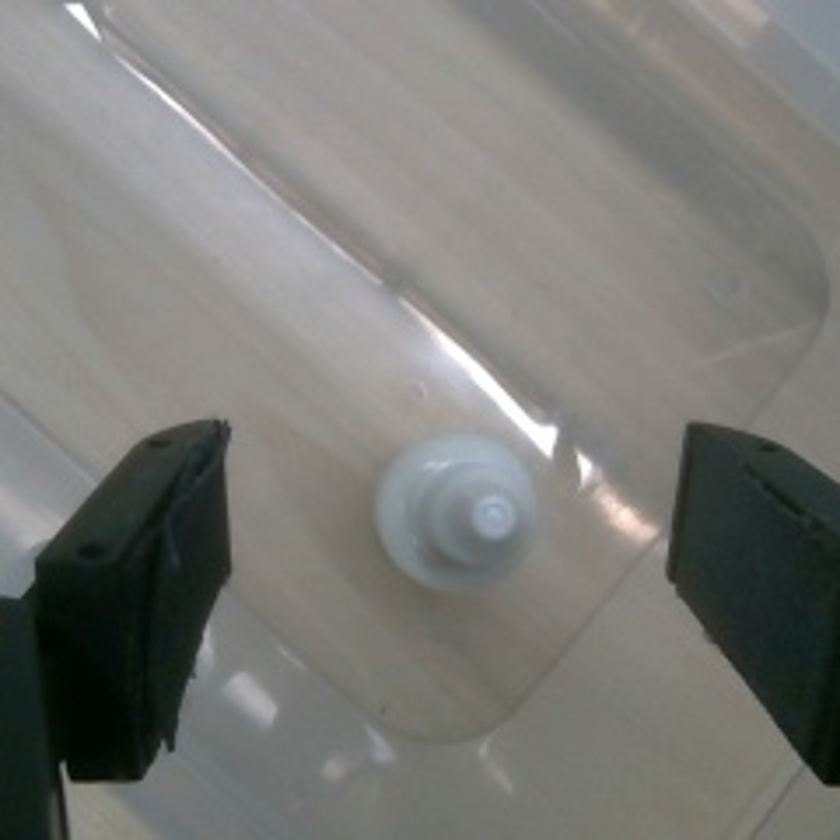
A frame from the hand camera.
- How wide is the small white knob-like cap at (x=456, y=498), so I know how far to open the claw? Tell me briefly.
- Around 41 mm across.
- How far is the small white knob-like cap at (x=456, y=498) from me, looking through this camera? Tell me briefly.
- Looks like 196 mm.
